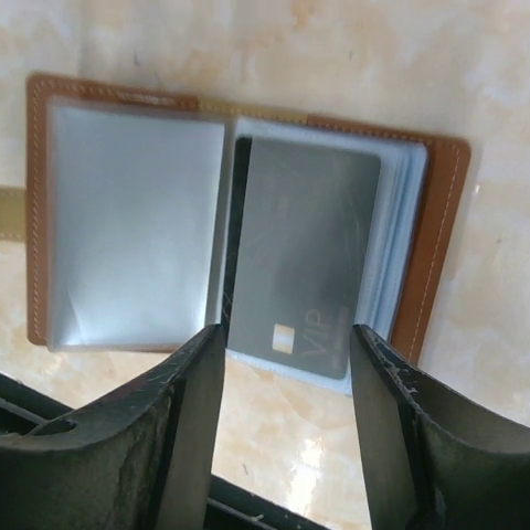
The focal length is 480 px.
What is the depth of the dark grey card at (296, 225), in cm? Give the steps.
Real span ≈ 8.5 cm
Endpoints: (274, 361), (310, 146)
Span in the image = sqrt((310 - 274)^2 + (361 - 146)^2) = 218 px
Distance from the camera = focal length * real span / span in the image = 480 * 8.5 / 218 = 18.7 cm
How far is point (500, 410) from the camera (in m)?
0.18
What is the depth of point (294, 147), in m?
0.17
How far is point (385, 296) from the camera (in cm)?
17.2
